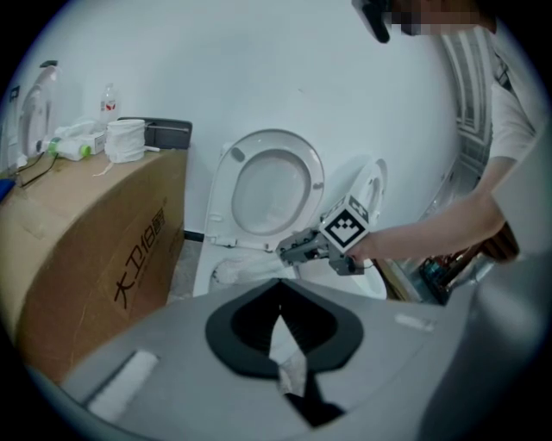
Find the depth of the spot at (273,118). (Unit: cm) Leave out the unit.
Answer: 52.3
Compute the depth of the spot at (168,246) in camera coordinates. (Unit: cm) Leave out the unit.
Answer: 50.8
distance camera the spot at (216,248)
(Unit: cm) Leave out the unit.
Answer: 45.1
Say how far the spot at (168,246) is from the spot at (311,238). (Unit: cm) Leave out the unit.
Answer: 64.5
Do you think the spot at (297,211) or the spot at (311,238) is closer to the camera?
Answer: spot at (311,238)
